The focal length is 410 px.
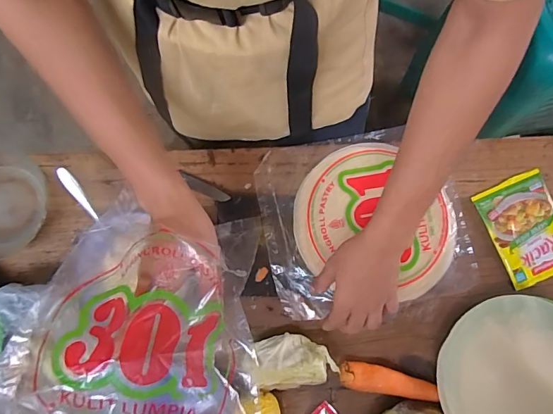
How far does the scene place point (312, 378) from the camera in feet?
1.722

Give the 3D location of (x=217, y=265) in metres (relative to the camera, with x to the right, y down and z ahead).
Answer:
(-0.057, 0.058, 0.410)

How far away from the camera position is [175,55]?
1.381ft

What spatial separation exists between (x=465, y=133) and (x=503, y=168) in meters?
0.275

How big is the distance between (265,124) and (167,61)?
0.503 ft

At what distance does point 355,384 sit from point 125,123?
1.386ft

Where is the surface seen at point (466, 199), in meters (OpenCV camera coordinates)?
(0.274, -0.011, 0.576)

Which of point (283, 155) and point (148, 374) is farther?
point (283, 155)

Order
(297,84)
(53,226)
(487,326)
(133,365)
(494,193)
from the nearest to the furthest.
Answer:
(133,365)
(297,84)
(487,326)
(494,193)
(53,226)

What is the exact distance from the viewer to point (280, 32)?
395mm

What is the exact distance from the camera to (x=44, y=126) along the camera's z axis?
1.670m

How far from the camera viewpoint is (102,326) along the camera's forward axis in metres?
0.377

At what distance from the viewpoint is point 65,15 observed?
14.63 inches

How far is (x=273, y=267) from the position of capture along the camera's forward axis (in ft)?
1.909

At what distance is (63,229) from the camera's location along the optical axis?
0.642m

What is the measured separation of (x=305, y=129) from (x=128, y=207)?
0.255m

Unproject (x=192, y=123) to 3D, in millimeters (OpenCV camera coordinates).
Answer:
(-108, -110, 551)

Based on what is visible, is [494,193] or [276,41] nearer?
[276,41]

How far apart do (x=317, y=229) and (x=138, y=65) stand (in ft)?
1.002

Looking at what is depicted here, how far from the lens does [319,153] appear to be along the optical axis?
60.3cm

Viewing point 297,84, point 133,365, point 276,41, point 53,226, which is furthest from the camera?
point 53,226

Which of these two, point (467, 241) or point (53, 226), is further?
point (53, 226)

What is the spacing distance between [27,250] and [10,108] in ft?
4.363
